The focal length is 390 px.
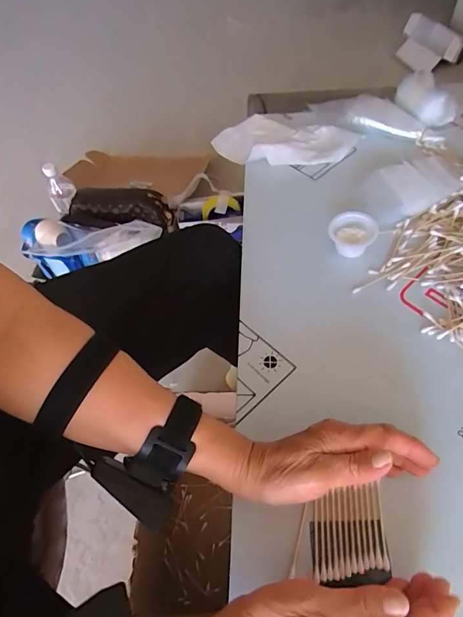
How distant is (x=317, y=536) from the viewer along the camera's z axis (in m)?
0.297

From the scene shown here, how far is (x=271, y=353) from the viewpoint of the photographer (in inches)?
15.60

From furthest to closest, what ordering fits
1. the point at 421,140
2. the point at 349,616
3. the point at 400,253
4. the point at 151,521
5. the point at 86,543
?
1. the point at 86,543
2. the point at 421,140
3. the point at 400,253
4. the point at 151,521
5. the point at 349,616

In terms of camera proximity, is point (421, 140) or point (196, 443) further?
point (421, 140)

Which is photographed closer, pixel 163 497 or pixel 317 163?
pixel 163 497

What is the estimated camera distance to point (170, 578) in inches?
24.94

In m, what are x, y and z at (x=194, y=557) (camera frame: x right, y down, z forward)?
(-0.063, 0.439, 0.651)

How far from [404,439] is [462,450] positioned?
0.087 m

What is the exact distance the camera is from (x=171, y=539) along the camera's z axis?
67.7 cm

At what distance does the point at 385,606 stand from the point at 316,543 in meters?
0.087

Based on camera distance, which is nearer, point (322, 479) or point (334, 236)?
point (322, 479)

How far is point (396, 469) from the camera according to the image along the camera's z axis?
0.307 m

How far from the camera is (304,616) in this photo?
8.19 inches

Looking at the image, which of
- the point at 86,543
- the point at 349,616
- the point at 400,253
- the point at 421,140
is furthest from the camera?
the point at 86,543

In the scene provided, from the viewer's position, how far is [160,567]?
0.648m

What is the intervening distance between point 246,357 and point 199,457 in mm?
138

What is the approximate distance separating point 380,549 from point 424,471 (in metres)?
0.070

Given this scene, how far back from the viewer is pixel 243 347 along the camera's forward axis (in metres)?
0.405

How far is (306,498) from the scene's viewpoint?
0.255 meters

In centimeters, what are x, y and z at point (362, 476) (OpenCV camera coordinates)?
(9.1, 11.7, 25.4)

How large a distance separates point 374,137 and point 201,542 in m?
0.717

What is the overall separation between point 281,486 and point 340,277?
0.262m

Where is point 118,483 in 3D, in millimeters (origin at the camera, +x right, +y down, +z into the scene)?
(-87, 136, 296)
